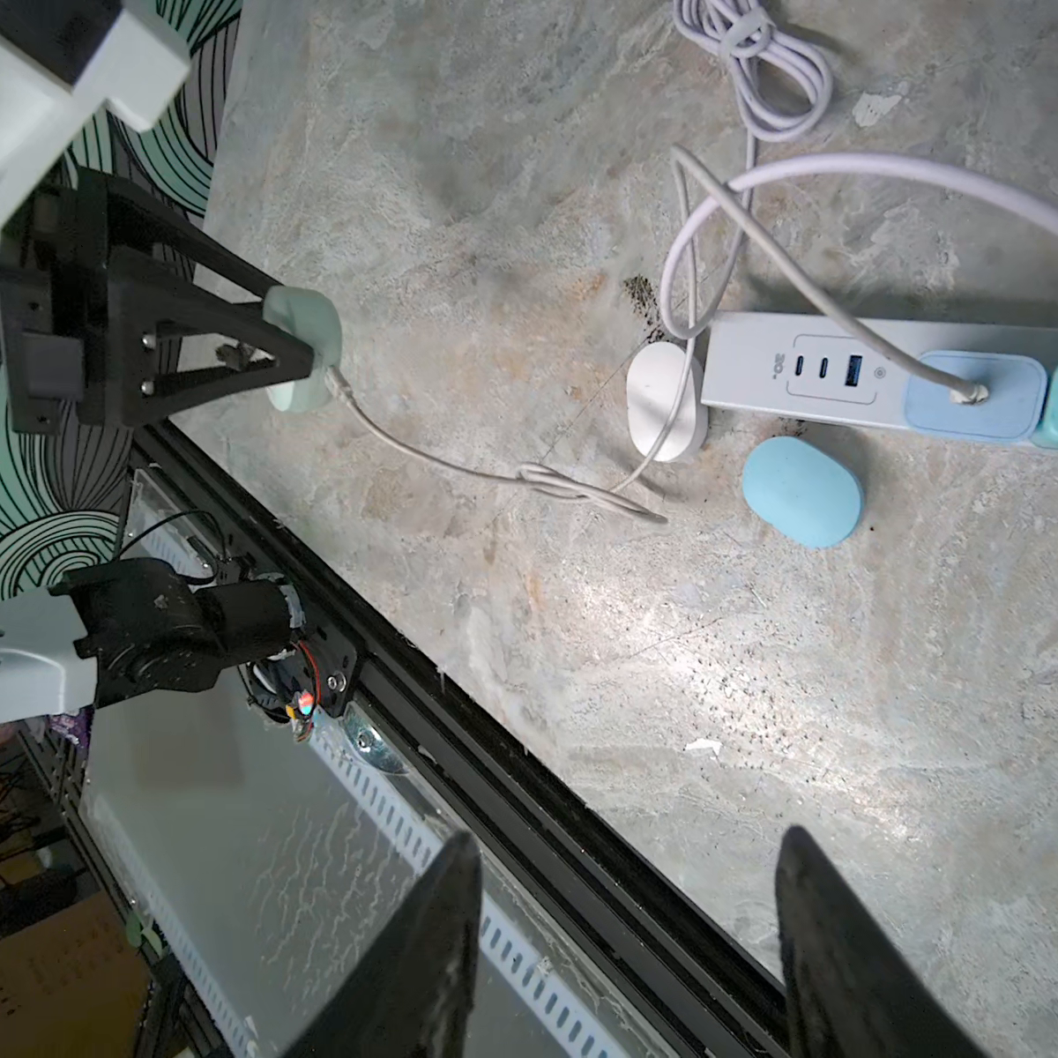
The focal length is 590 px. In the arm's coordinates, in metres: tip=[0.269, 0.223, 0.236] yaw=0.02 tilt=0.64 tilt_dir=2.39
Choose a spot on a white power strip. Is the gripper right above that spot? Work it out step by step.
White power strip: at (787, 367)
Where the gripper would land: (837, 616)
Gap right in the picture ~ -0.018 m
Gap up in the picture ~ 0.112 m
Picture right, in the arm's axes = (cos(yaw), sin(yaw)) = (cos(0.02), sin(0.02)) = (1.000, 0.020)
Picture up, in the arm's axes = (-sin(yaw), cos(yaw)) = (-0.020, 1.000)
Move = gap right * picture right + gap up * picture up = -0.018 * (1.000, 0.020) + 0.112 * (-0.020, 1.000) = (-0.020, 0.112) m
Goal = tip + move = (0.269, 0.223) + (-0.020, 0.112) = (0.249, 0.335) m
Distance to move = sqrt((-0.020)**2 + 0.112**2) = 0.114 m
Lined up (within 0.02 m)? 0.114 >= 0.02, so no
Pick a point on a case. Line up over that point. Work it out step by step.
Case: at (302, 320)
Where the gripper would land: (837, 616)
Gap right in the picture ~ -0.221 m
Gap up in the picture ~ 0.133 m
Picture right, in the arm's axes = (cos(yaw), sin(yaw)) = (cos(0.02), sin(0.02)) = (1.000, 0.020)
Picture up, in the arm's axes = (-sin(yaw), cos(yaw)) = (-0.020, 1.000)
Move = gap right * picture right + gap up * picture up = -0.221 * (1.000, 0.020) + 0.133 * (-0.020, 1.000) = (-0.224, 0.129) m
Goal = tip + move = (0.269, 0.223) + (-0.224, 0.129) = (0.045, 0.352) m
Distance to move = sqrt((-0.224)**2 + 0.129**2) = 0.258 m
Lined up already (within 0.02 m)? 0.258 >= 0.02, so no
